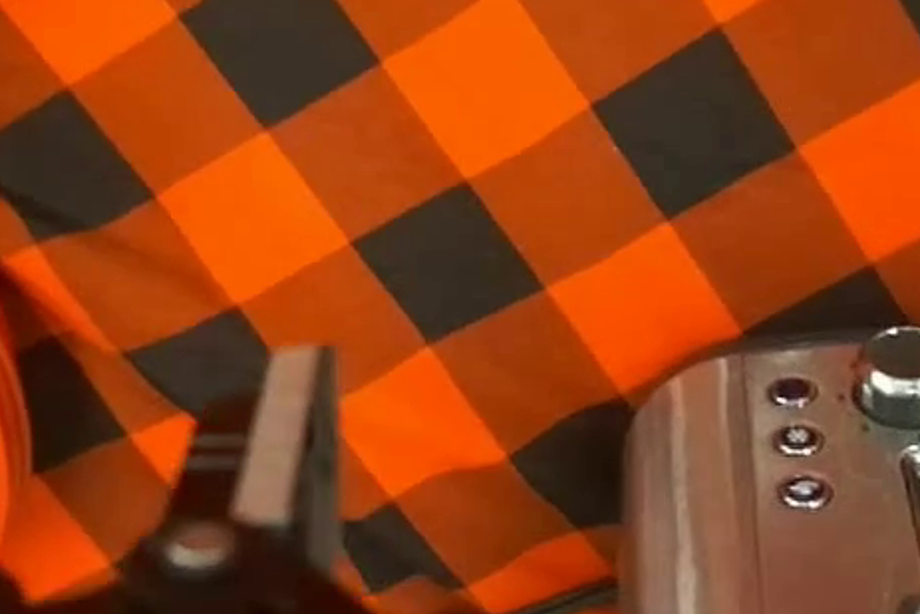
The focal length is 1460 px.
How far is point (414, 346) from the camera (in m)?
0.43
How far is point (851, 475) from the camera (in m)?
0.35
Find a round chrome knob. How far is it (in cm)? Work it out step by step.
Pixel: (911, 390)
Endpoints: (911, 326), (911, 428)
Apparent span = 428 - 326 = 102 px
Real span ~ 2.7 cm
Depth = focal length * real span / apparent span = 1460 * 2.7 / 102 = 38.6 cm
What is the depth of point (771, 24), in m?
0.37
